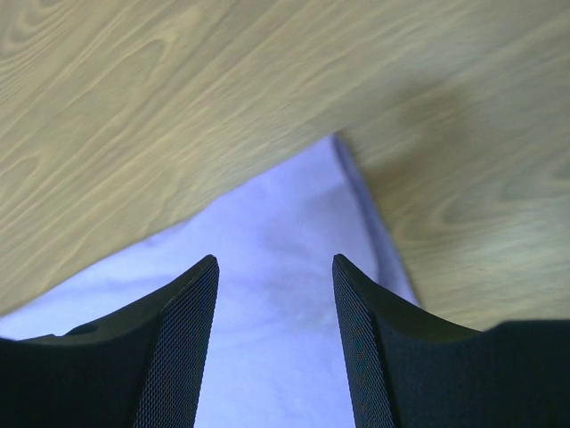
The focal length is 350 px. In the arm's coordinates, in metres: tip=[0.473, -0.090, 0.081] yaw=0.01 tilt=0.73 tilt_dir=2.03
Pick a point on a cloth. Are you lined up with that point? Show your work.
Cloth: at (273, 232)
Spot straight below the gripper: (316, 227)
Gap right in the image: about -0.027 m
Gap up in the image: about -0.005 m
Image right, in the arm's axes = (cos(yaw), sin(yaw)) = (cos(0.01), sin(0.01)) = (1.000, 0.010)
Image up, in the arm's axes = (-sin(yaw), cos(yaw)) = (-0.010, 1.000)
Move = gap right * image right + gap up * image up = -0.027 * (1.000, 0.010) + (-0.005) * (-0.010, 1.000) = (-0.027, -0.005) m
Target = tip + move = (0.473, -0.090) + (-0.027, -0.005) = (0.446, -0.095) m
Distance to move = sqrt((-0.027)^2 + (-0.005)^2) = 0.027 m
Lined up (within 0.02 m)? 0.027 >= 0.02, so no
